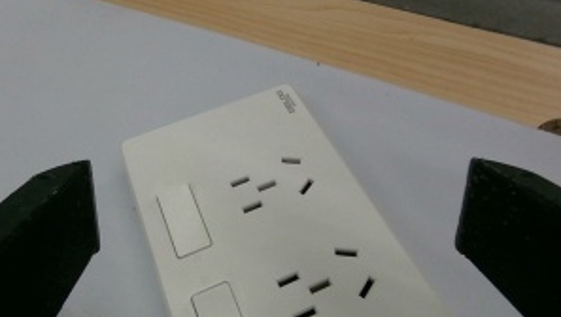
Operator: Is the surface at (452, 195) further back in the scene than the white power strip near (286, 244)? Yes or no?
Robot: yes
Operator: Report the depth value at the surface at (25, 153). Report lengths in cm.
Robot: 20.3
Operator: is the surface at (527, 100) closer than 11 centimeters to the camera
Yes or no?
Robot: no
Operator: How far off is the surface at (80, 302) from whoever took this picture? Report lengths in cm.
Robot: 16.2
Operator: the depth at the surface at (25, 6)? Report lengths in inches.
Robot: 10.8
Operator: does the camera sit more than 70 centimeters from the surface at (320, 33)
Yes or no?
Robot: no
